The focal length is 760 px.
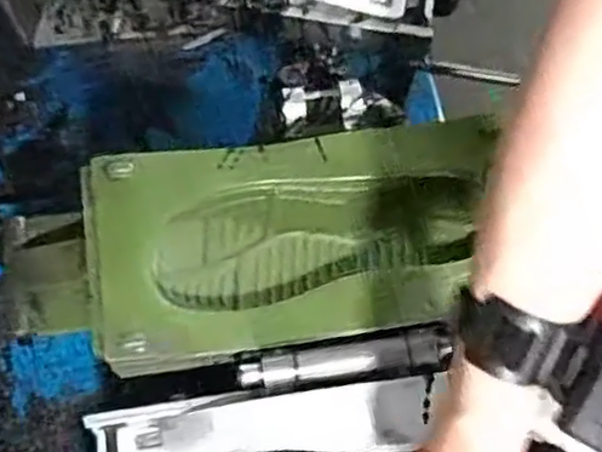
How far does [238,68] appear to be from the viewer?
84.8 cm

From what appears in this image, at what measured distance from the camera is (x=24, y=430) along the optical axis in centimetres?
72.3

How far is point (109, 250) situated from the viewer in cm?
59.2

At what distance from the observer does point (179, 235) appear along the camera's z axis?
2.042 feet

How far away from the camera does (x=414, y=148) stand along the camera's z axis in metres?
0.64

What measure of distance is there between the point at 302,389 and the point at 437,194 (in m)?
0.21

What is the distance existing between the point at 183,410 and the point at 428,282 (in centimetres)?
21.2

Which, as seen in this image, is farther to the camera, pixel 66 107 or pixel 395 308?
pixel 66 107

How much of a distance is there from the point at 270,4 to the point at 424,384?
35.7cm

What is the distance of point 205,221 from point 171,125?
263 millimetres

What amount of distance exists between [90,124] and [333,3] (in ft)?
1.06

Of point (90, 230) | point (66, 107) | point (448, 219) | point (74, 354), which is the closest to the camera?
point (90, 230)

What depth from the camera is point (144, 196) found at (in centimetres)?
61.3

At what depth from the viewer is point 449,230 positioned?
65.3 cm

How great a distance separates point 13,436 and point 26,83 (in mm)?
380

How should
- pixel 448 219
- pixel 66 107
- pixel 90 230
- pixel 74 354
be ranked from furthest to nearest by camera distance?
1. pixel 66 107
2. pixel 74 354
3. pixel 448 219
4. pixel 90 230

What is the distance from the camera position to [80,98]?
852 millimetres

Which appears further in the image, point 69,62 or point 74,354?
point 69,62

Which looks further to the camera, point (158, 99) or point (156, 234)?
point (158, 99)

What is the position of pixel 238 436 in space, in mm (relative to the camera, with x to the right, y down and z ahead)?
(-46, 153, 553)

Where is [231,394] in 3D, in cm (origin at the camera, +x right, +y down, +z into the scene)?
(-5.1, 12.5, 56.5)

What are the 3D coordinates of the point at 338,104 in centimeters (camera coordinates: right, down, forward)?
(3.2, -10.2, 64.4)

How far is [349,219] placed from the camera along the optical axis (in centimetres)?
65.1
